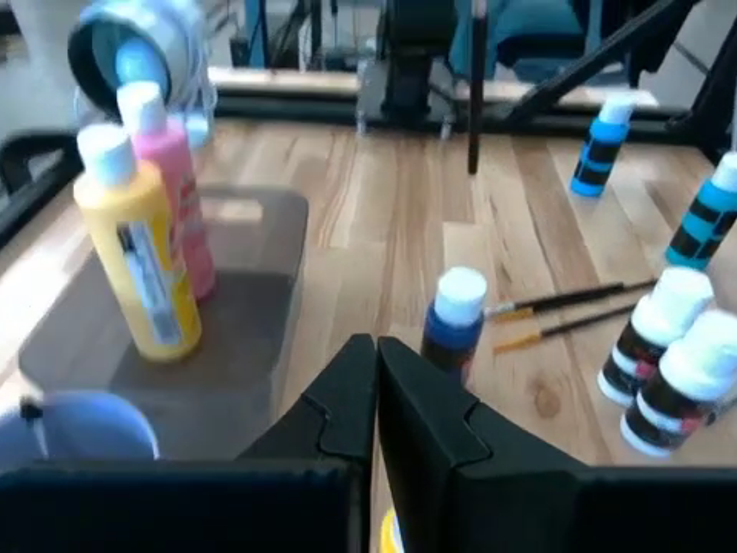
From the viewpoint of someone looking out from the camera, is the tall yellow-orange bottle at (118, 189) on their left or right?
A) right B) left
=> B
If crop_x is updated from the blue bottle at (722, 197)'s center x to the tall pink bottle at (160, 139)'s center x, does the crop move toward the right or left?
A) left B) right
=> A
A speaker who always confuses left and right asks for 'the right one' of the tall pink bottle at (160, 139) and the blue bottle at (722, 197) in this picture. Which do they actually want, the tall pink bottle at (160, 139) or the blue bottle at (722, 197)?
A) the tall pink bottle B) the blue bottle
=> A
